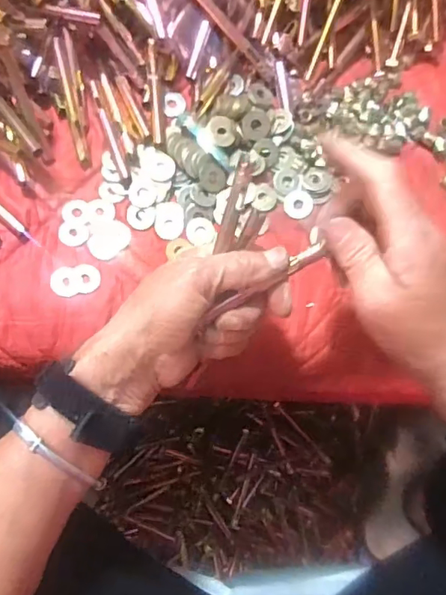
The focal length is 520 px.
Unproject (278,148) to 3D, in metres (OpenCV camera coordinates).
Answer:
(0.043, -0.116, 0.439)

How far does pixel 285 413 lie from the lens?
726 mm

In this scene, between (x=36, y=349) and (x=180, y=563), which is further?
(x=180, y=563)

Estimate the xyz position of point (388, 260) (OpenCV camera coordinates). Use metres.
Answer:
(0.091, -0.019, 0.301)

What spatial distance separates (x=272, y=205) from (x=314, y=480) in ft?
1.490

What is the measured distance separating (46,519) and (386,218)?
0.260 meters

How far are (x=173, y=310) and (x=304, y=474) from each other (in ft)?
1.653

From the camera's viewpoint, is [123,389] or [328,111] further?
[328,111]

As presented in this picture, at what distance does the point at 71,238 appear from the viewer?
0.406m

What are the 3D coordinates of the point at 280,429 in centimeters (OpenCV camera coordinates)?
(7.9, 18.5, 71.4)

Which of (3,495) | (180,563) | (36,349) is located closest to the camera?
(3,495)

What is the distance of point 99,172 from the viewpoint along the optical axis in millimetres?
427

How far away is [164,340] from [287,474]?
476 mm

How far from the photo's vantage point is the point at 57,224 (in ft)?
1.351

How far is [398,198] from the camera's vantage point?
11.50 inches

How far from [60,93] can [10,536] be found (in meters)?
0.332

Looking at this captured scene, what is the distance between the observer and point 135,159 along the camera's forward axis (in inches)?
16.70

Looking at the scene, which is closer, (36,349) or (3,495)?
(3,495)

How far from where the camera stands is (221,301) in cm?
32.8

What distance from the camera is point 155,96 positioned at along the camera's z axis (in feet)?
1.423

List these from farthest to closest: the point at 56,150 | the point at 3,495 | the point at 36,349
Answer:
the point at 56,150 → the point at 36,349 → the point at 3,495

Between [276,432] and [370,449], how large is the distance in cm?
19.4

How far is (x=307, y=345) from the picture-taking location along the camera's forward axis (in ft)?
1.327
